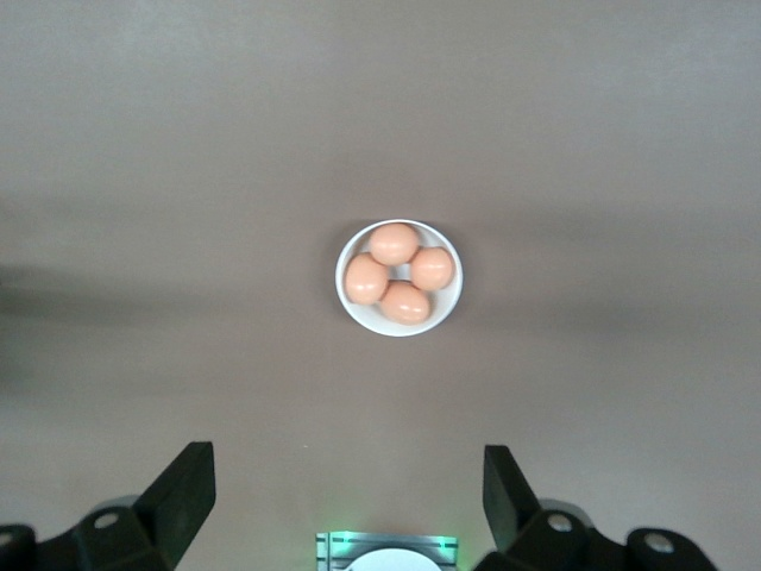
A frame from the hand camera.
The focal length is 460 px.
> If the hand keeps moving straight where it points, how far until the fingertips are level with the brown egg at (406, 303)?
approximately 285 mm
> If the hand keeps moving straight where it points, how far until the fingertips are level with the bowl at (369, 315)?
approximately 302 mm
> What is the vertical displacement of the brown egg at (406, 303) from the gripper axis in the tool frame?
11 mm up
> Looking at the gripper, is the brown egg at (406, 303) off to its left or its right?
right
